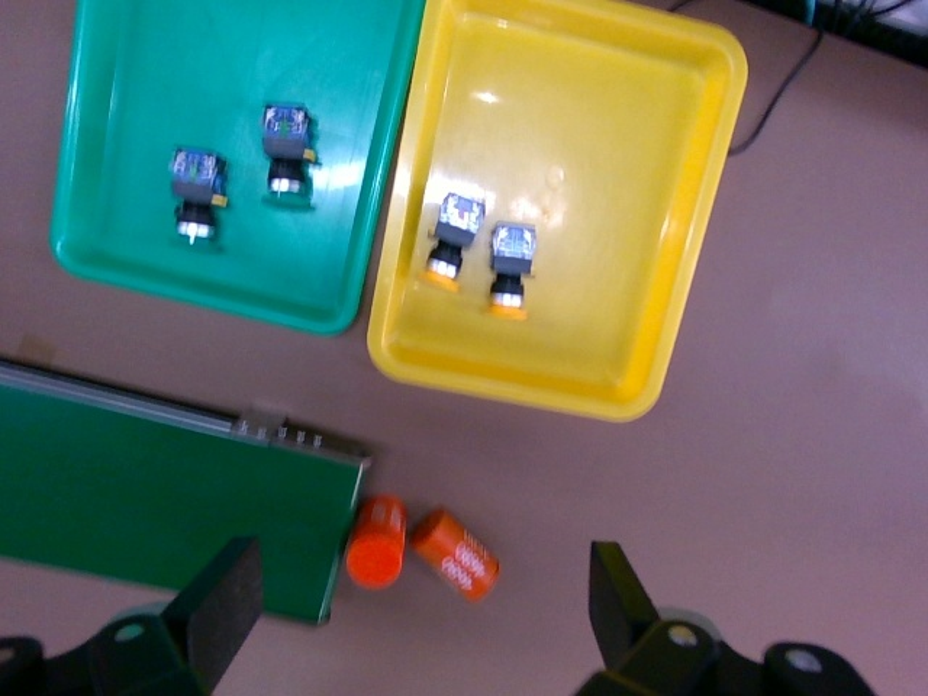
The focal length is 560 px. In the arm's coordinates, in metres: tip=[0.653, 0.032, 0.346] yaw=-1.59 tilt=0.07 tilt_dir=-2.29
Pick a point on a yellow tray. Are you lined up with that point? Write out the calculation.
Yellow tray: pixel (585, 115)
Spot straight below the gripper: (430, 354)
Error right in the picture ~ 0.137 m
Error up in the picture ~ 0.205 m
Picture right, in the arm's axes = (cos(yaw), sin(yaw)) = (cos(-1.59), sin(-1.59)) = (-0.019, -1.000)
Picture up, in the arm's axes = (-sin(yaw), cos(yaw)) = (1.000, -0.019)
Move = error right * picture right + error up * picture up = 0.137 * (-0.019, -1.000) + 0.205 * (1.000, -0.019) = (0.202, -0.141) m
New position = tip + move = (0.653, 0.032) + (0.202, -0.141) = (0.855, -0.109) m
Length of the move = sqrt(0.202**2 + (-0.141)**2) = 0.246 m
Lined up (within 0.02 m)? 0.246 >= 0.02, so no
